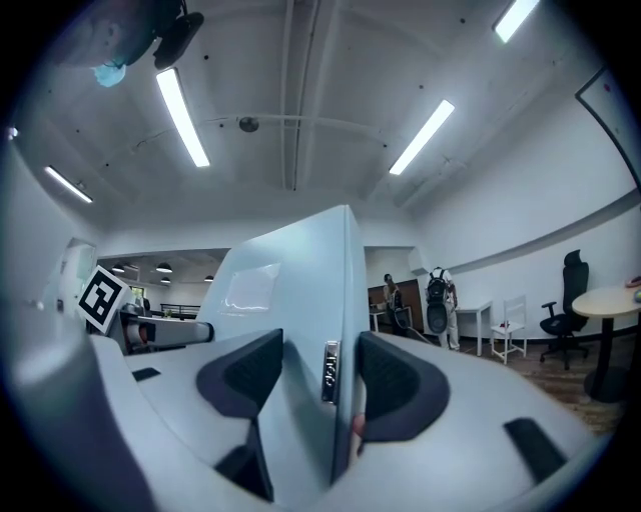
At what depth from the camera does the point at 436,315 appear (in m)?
2.00

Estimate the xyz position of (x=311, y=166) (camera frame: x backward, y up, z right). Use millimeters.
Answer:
(-2628, 1729, -221)

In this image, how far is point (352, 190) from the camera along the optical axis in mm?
3389

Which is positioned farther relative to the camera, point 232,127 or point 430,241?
point 430,241

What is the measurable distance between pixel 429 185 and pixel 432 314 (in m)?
2.63

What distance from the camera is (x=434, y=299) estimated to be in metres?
2.11

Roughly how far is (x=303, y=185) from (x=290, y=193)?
32.6 centimetres

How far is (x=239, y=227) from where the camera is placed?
2.62 m

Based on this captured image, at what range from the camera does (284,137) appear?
1968 mm

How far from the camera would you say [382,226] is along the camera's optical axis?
10.818 feet

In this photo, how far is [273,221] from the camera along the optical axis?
109.95 inches

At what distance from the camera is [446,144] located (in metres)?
1.83

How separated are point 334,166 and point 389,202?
1763mm

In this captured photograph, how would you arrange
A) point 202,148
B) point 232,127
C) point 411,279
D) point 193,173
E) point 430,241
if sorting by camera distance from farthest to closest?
point 411,279
point 430,241
point 193,173
point 232,127
point 202,148

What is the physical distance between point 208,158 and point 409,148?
2.59 meters

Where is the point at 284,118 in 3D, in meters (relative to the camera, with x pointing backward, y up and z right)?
(-1.315, 1.557, -0.434)

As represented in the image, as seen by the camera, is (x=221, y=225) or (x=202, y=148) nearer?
(x=202, y=148)

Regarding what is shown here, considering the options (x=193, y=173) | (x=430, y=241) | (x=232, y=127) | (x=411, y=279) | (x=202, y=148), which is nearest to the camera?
(x=202, y=148)

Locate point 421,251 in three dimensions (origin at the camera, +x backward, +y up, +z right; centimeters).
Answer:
(-325.6, 12.2, 234.6)

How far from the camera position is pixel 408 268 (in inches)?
155.82

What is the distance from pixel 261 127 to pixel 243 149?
0.55 m

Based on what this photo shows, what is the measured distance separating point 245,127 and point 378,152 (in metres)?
2.20

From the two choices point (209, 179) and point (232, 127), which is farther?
point (209, 179)
